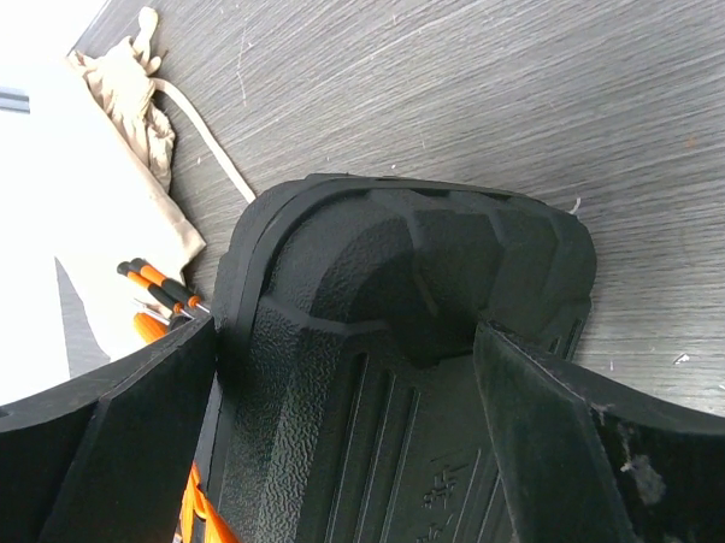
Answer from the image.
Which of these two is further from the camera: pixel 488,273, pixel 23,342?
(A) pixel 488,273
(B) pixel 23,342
B
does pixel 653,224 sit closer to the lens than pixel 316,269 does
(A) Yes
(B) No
B
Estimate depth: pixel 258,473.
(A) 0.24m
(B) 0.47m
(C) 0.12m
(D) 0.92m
C
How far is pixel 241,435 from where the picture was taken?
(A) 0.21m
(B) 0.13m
B
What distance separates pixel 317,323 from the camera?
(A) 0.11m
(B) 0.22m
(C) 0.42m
A
